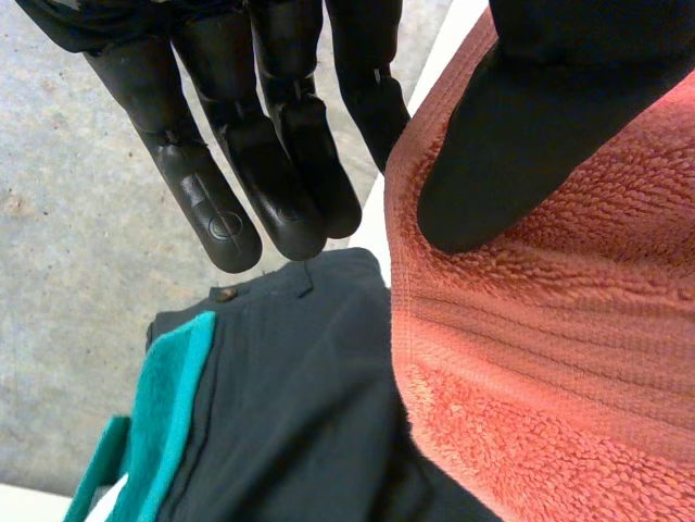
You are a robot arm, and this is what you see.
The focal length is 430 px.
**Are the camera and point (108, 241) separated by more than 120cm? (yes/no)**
No.

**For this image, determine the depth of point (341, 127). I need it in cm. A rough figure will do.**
63cm.

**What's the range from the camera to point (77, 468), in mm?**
547mm.

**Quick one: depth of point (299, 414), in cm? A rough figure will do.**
22cm.

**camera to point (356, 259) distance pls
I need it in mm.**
343mm.

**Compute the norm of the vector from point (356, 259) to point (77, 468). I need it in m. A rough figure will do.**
0.49m.

